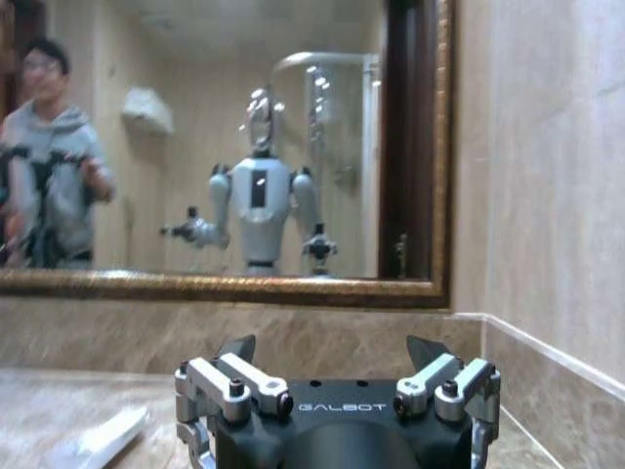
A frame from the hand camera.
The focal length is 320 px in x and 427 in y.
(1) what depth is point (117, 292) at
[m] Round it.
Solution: 0.71 meters
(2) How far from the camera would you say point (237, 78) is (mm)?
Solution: 3126 millimeters
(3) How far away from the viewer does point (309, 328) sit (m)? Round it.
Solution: 0.72 meters
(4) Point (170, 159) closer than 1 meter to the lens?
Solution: No
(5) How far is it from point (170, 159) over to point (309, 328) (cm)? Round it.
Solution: 288 centimeters
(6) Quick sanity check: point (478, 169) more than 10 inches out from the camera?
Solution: Yes
